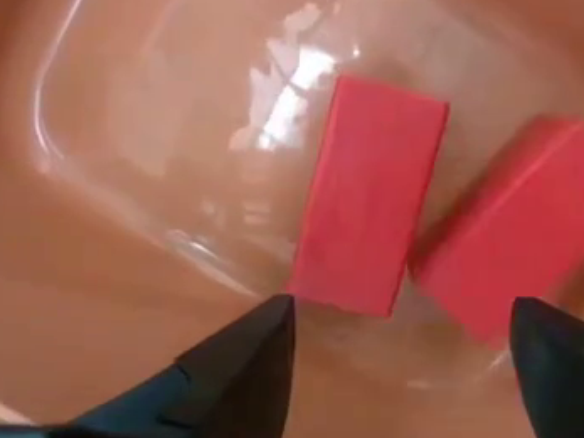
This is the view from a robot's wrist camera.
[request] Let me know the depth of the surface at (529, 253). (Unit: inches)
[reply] 5.4 in.
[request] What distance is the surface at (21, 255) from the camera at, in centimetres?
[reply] 14.7 cm.
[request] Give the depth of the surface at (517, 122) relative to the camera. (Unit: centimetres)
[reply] 16.1 cm.
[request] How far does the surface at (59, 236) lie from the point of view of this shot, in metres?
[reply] 0.162 m.
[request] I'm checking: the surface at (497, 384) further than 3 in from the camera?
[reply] Yes.
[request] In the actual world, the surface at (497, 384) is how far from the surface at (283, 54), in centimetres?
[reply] 12.3 cm.
